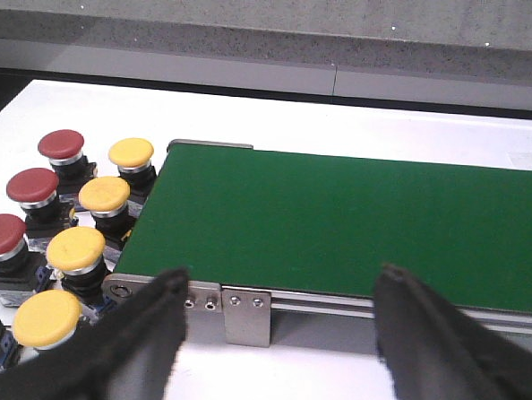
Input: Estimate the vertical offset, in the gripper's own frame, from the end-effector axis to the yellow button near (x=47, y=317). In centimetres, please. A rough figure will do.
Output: down: 9
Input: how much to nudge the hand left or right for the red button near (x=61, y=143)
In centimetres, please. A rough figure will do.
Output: left: 19
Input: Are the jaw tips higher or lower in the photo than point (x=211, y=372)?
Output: Higher
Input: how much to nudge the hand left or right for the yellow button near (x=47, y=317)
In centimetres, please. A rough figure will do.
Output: left: 14
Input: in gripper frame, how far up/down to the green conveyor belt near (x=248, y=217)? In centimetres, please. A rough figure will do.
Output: down: 6
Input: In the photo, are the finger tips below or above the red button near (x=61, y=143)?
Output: Below
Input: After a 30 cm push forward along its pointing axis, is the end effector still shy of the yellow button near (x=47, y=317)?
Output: No
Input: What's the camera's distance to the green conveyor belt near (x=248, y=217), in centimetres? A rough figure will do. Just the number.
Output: 34
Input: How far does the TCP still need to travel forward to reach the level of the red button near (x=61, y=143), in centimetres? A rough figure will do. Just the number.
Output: 29
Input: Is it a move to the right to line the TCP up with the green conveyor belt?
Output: No
